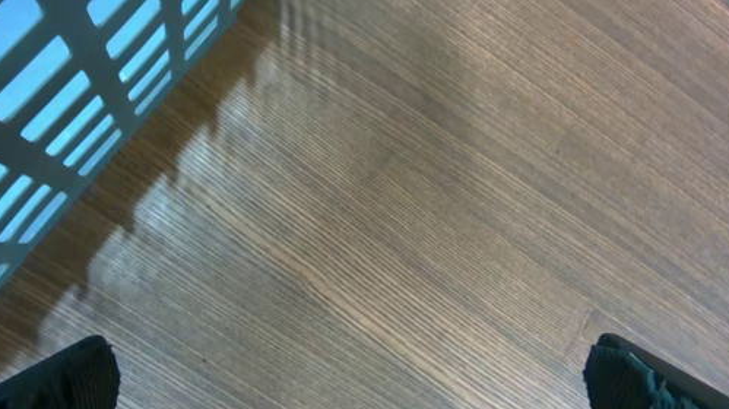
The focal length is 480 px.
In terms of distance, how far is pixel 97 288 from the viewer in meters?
0.248

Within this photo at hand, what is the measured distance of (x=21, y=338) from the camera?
0.775 feet

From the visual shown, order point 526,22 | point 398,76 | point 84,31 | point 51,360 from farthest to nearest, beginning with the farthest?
point 526,22
point 398,76
point 84,31
point 51,360

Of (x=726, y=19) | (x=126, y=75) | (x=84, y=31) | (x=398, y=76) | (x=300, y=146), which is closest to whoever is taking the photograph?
(x=84, y=31)

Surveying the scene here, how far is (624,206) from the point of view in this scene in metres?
0.328

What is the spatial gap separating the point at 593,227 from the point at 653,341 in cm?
8.3

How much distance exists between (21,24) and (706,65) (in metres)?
0.437

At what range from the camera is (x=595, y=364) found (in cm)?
9.5

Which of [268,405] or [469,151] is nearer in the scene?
[268,405]

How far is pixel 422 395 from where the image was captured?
0.903 ft

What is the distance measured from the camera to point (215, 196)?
0.884ft

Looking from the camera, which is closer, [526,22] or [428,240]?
[428,240]

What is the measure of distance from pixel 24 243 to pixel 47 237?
0.141ft

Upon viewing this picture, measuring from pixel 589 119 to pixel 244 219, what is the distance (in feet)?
0.806

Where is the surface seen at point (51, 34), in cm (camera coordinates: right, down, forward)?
(-8.2, -4.4, 12.0)

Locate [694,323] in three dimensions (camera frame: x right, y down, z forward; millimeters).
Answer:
(223, 80, 323)

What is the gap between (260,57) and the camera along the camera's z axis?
0.953 ft

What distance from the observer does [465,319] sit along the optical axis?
28.9 cm

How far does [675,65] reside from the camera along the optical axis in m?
0.361

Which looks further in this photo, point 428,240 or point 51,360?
point 428,240

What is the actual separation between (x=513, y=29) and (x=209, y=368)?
0.295 m

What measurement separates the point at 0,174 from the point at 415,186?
0.211 metres

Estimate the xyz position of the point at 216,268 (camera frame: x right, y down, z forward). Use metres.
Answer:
(-0.082, 0.035, 0.263)
